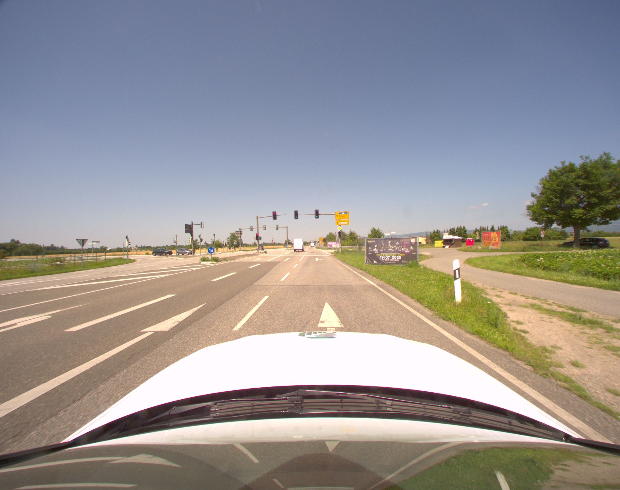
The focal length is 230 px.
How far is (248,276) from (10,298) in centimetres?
752

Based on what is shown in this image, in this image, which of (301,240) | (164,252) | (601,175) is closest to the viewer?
(601,175)

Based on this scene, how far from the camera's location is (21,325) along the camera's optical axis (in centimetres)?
457

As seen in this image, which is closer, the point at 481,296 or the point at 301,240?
the point at 481,296

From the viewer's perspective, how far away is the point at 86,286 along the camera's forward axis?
9008mm

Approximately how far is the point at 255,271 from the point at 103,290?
6.92 metres

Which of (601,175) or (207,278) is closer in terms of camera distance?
(207,278)

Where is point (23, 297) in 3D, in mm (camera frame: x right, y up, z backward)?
(-8949, -1649, -7142)

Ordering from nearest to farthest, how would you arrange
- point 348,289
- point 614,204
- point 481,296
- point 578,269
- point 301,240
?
point 481,296
point 348,289
point 578,269
point 614,204
point 301,240

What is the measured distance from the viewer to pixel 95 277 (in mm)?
11864

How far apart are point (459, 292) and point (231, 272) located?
451 inches

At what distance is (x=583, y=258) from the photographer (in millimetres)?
12554

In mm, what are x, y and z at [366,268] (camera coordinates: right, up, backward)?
(2964, -1416, -13214)

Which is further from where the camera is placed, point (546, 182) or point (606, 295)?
point (546, 182)

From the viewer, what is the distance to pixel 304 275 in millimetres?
11639

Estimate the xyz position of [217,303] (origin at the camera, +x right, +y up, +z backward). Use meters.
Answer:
(-2.59, -1.56, -6.18)

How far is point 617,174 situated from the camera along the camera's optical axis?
2588 centimetres

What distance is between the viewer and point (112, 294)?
24.6 feet

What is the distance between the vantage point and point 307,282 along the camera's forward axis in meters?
9.54

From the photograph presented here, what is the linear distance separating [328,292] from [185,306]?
4050 millimetres

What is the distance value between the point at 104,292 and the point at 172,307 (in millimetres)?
3956

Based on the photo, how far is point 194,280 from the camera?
33.7 ft

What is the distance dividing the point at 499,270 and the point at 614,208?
1148 inches
